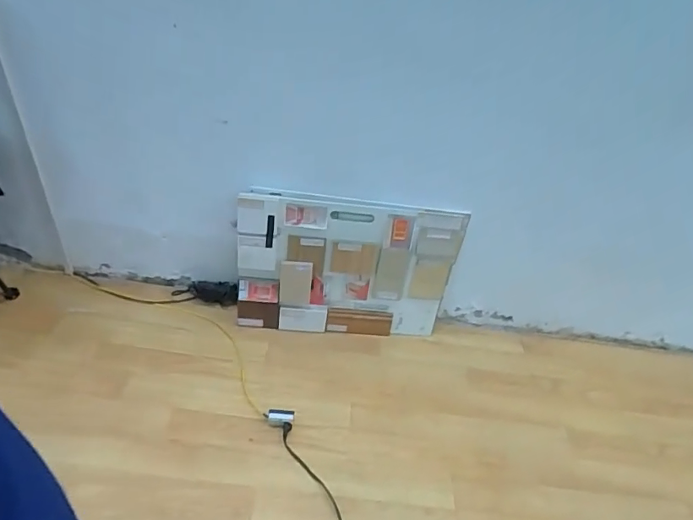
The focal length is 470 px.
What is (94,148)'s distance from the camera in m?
1.373

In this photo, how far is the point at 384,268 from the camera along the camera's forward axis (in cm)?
153.1

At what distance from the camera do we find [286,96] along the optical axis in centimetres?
91.4

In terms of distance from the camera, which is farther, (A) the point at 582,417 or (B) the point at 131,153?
(A) the point at 582,417

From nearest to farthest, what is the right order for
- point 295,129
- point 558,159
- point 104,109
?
point 295,129 → point 104,109 → point 558,159

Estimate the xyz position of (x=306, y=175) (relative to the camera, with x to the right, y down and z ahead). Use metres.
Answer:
(-0.109, -0.230, 1.284)

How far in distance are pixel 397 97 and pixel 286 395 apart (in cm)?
92.3

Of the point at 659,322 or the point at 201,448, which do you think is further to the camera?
the point at 659,322

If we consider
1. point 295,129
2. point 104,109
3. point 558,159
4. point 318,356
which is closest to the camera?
point 295,129

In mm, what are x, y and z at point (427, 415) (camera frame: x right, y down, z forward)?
(243, 470, 1431)

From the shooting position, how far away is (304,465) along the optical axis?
1295 millimetres

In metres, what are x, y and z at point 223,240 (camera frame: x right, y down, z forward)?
(-0.400, -0.065, 1.546)

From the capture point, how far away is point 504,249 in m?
1.588

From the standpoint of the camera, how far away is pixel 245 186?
4.402 feet

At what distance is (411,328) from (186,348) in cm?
75.7

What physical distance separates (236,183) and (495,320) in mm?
1036

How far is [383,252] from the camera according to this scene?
149.7 centimetres

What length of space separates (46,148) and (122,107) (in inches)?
15.09

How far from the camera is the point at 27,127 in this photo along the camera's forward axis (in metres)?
1.364

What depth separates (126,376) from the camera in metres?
1.409

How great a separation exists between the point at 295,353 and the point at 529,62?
3.534 feet

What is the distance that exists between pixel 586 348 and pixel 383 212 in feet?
3.051

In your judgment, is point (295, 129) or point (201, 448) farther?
point (201, 448)
